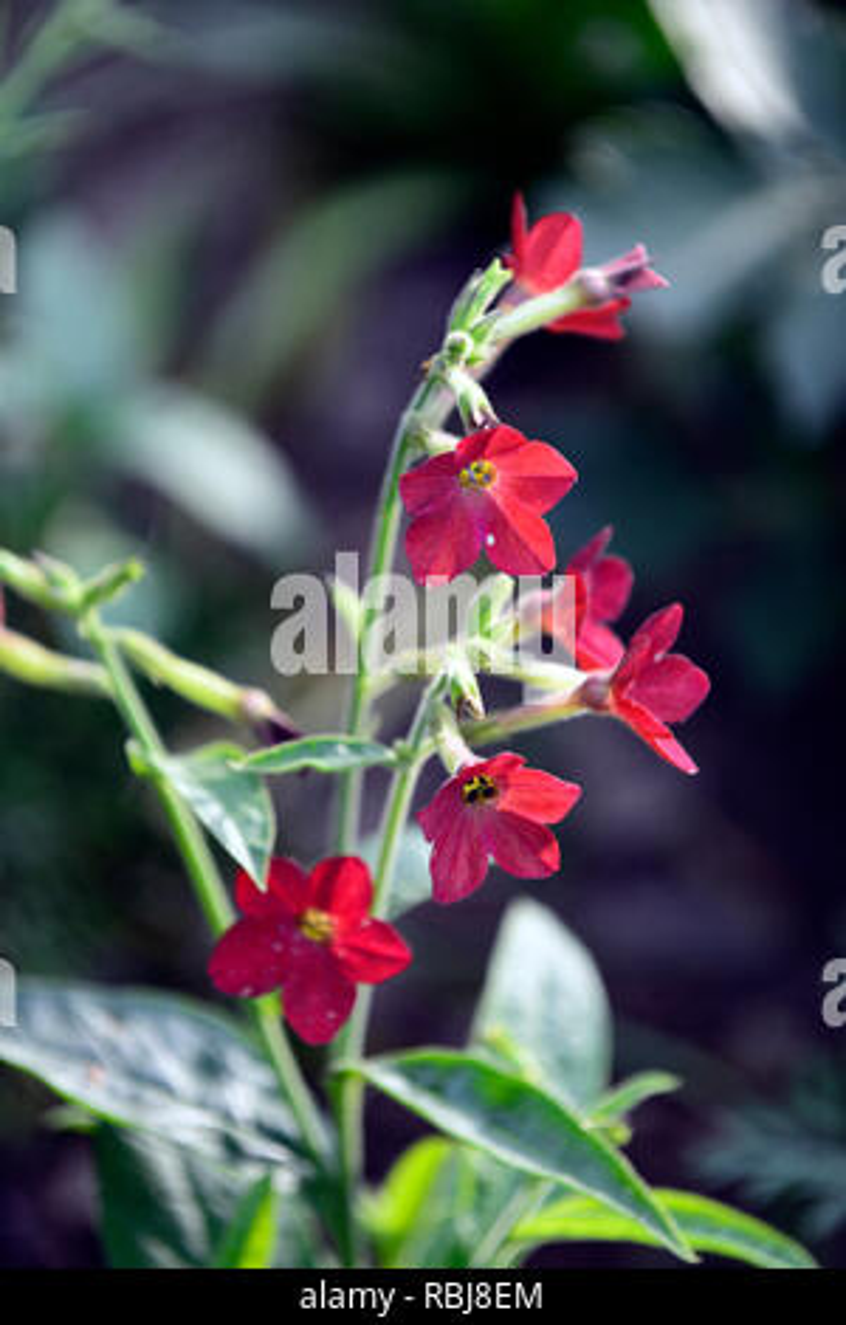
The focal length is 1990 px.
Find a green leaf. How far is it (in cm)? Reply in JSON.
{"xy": [517, 1129], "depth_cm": 43.1}
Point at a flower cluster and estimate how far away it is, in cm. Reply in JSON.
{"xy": [449, 545], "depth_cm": 39.5}
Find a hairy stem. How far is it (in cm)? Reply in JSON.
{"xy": [207, 878], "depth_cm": 45.3}
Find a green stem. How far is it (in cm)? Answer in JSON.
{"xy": [379, 909], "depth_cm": 44.4}
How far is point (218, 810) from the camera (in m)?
0.408
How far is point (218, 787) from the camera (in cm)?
41.6
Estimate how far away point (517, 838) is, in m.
0.393
